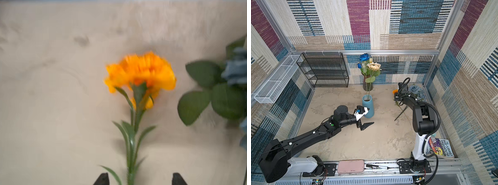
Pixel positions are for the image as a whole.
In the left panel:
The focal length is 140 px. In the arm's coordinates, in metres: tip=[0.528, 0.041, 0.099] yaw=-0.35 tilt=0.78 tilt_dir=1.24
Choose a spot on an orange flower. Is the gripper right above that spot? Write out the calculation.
Orange flower: pixel (140, 71)
Going straight down, the gripper lands at: (139, 170)
Gap right in the image ≈ 0.001 m
Gap up in the image ≈ 0.084 m
Image right, in the arm's axes = (cos(yaw), sin(yaw)) = (cos(-0.35), sin(-0.35)) = (0.939, -0.343)
Image up, in the arm's axes = (-sin(yaw), cos(yaw)) = (0.343, 0.939)
Move = gap right * image right + gap up * image up = 0.001 * (0.939, -0.343) + 0.084 * (0.343, 0.939) = (0.030, 0.079) m
New position = tip + move = (0.528, 0.041) + (0.030, 0.079) = (0.558, 0.120) m
Distance to move = sqrt(0.030^2 + 0.079^2) = 0.085 m
Lined up (within 0.02 m)? 0.085 >= 0.02, so no
